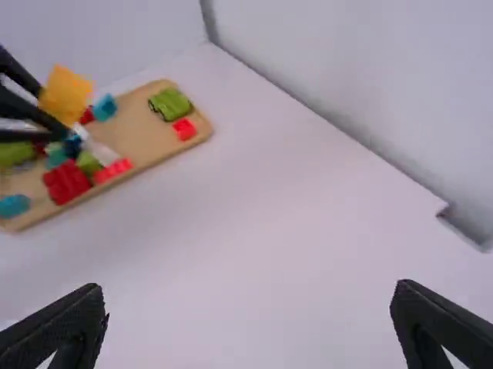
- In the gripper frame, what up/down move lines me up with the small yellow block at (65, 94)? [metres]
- Up: 0.034 m
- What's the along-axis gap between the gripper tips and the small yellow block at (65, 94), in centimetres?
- Approx. 19.1 cm
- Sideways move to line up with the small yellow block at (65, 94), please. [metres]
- Left: 0.155 m
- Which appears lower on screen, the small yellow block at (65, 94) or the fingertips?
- The fingertips
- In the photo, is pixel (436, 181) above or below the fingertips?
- Above
